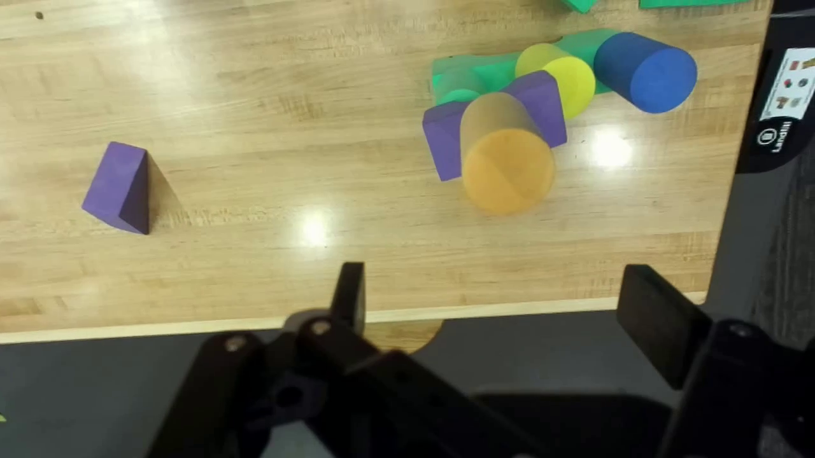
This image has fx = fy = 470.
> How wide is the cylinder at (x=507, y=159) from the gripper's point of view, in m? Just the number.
0.034
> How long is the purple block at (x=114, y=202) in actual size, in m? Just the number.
0.084
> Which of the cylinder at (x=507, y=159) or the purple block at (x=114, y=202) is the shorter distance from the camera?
cylinder
